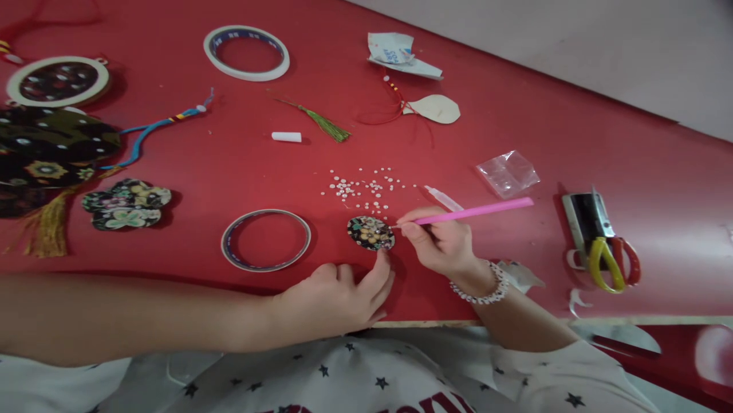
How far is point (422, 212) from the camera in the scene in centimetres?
17.6

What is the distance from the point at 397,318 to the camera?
219 mm

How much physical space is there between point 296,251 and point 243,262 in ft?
0.176

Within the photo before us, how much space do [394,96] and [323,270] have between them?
32.0cm

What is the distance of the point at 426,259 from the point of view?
0.179 meters

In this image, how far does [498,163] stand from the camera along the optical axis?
288 millimetres

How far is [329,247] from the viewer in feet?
0.682

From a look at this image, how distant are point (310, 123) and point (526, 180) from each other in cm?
34.8

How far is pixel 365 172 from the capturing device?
9.26 inches

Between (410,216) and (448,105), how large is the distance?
26.3cm

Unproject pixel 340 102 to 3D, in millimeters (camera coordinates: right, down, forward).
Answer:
(-24, -182, 240)

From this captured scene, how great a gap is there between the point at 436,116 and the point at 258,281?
1.229 ft

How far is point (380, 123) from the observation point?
252 mm

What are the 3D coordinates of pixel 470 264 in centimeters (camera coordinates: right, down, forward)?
(11.3, 7.9, 18.3)

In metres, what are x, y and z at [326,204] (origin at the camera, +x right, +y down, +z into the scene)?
(-0.039, -0.003, 0.216)

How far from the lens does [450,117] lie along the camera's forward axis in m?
0.282

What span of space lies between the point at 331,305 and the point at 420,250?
0.102 m

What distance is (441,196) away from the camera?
0.816 feet
